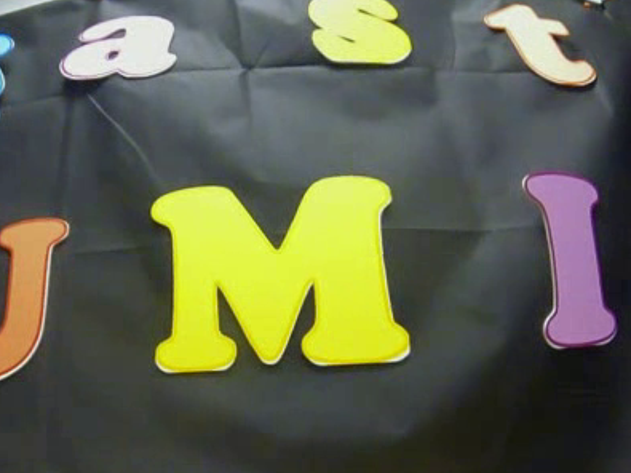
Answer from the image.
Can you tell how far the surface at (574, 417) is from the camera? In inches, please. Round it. 20
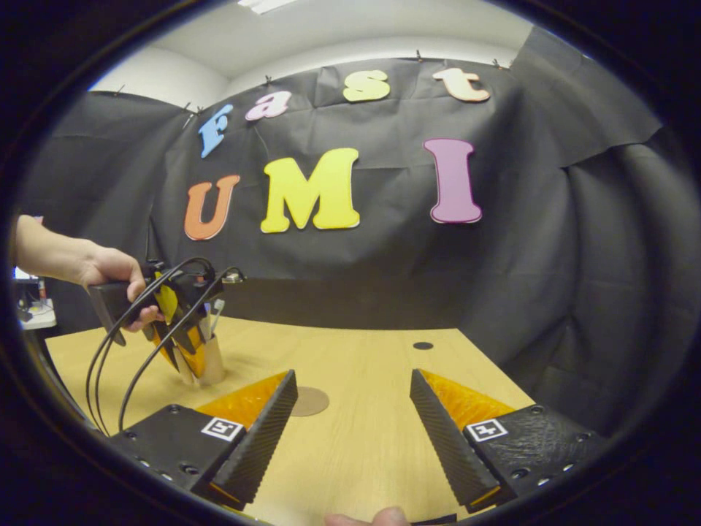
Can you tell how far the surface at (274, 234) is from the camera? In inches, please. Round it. 31
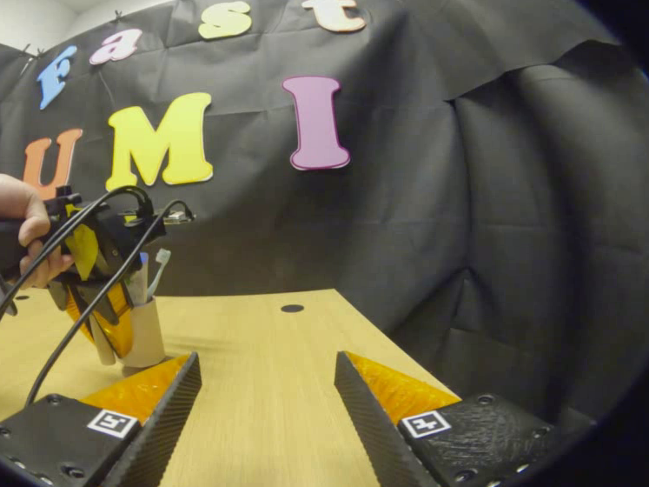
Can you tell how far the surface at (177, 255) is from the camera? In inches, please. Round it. 27
